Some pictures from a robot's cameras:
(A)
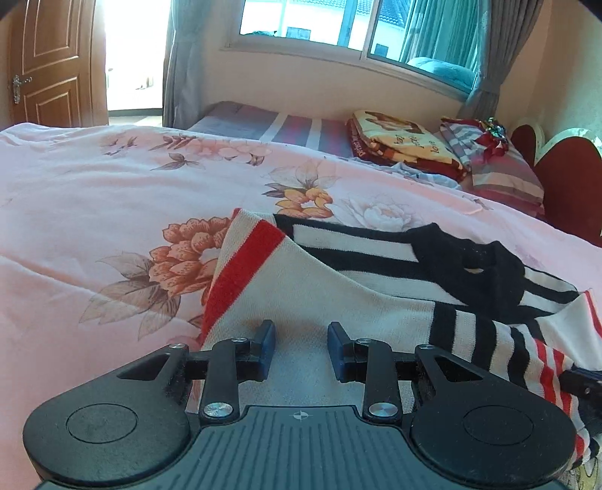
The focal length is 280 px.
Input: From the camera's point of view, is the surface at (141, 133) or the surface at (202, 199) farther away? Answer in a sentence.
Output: It would be the surface at (141, 133).
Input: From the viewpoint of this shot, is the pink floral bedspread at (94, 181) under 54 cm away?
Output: Yep
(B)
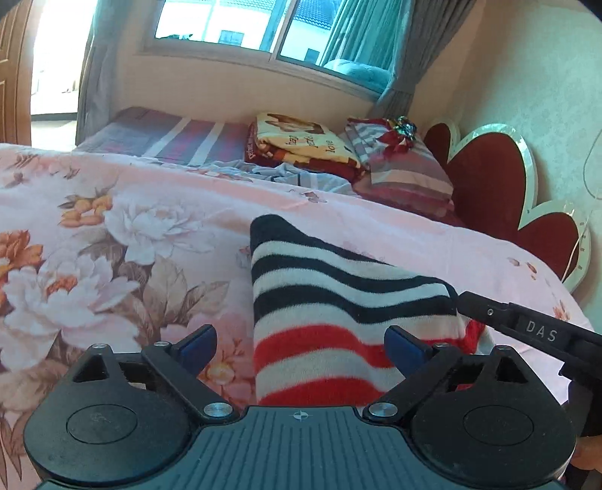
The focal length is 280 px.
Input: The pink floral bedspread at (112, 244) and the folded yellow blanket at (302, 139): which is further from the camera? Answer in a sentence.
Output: The folded yellow blanket is the more distant one.
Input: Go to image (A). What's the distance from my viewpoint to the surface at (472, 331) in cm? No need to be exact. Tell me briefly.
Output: Roughly 17 cm.
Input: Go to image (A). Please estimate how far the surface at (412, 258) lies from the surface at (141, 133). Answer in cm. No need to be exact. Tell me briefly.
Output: Roughly 40 cm.
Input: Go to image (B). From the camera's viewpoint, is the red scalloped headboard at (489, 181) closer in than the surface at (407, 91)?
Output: Yep
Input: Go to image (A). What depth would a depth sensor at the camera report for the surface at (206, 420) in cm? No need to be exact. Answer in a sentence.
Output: I'd say 6 cm.
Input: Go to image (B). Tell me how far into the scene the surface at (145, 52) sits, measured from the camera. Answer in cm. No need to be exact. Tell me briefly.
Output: Approximately 114 cm.
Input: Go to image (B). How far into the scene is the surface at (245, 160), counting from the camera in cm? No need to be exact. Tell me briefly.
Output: Roughly 113 cm from the viewpoint.
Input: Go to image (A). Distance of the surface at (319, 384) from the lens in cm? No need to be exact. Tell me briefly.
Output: Around 14 cm.
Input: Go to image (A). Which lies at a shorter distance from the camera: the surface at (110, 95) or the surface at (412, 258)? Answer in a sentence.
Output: The surface at (412, 258) is nearer.
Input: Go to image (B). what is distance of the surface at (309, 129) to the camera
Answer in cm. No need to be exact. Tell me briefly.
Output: Roughly 138 cm.
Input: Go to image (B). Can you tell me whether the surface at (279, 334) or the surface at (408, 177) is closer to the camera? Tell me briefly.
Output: The surface at (279, 334), I think.
